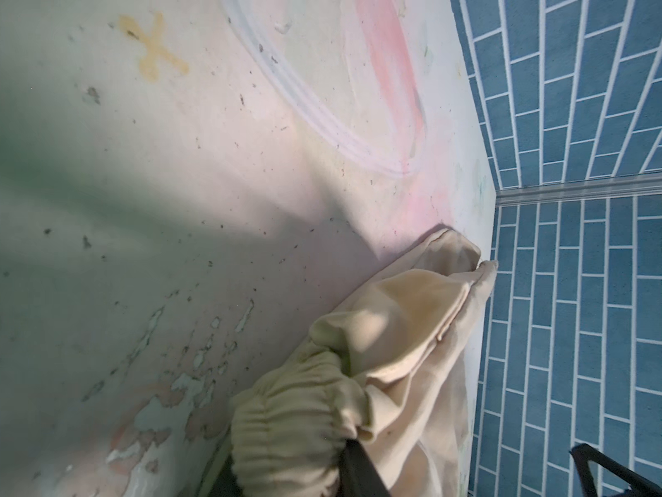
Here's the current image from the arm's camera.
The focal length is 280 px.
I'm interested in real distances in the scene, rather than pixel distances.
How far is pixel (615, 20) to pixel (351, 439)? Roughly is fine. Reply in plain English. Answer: The vector from pixel (615, 20) to pixel (351, 439) has a length of 60 cm.
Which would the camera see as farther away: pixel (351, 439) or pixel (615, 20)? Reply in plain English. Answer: Ranking pixel (351, 439) and pixel (615, 20) by depth, the farther comes out as pixel (615, 20).
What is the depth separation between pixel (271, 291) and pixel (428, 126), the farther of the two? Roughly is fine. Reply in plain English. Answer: From the camera, pixel (428, 126) is more distant than pixel (271, 291) by 21 cm.
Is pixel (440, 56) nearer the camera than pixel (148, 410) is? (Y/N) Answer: N
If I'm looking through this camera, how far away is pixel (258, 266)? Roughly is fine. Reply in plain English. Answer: The camera is separated from pixel (258, 266) by 14 cm.
